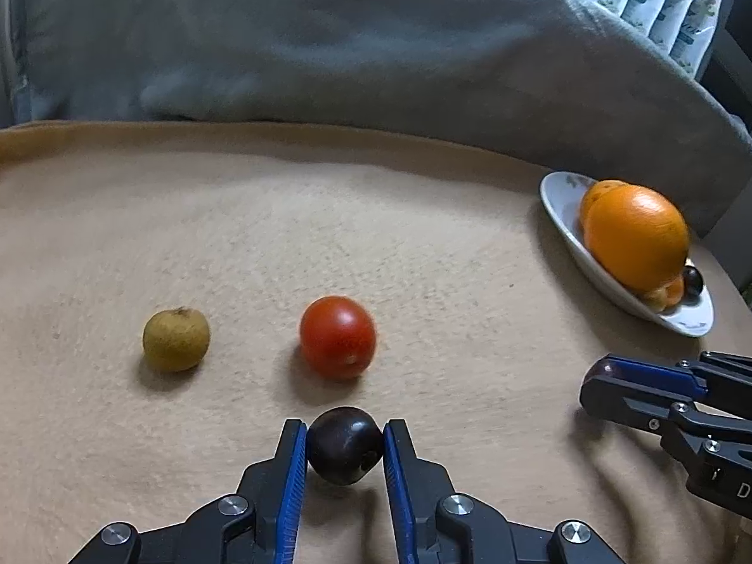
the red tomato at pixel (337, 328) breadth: 2.8 cm
